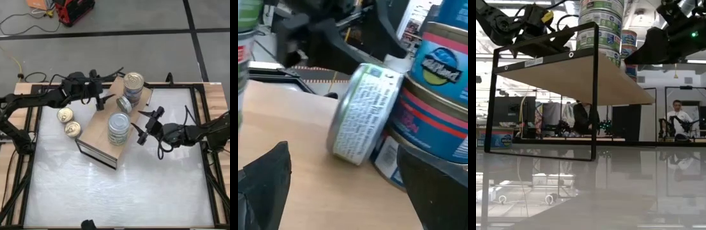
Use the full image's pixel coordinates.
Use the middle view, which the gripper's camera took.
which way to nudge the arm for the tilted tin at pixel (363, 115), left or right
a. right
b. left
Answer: a
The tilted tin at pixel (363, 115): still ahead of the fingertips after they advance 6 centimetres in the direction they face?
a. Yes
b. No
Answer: b
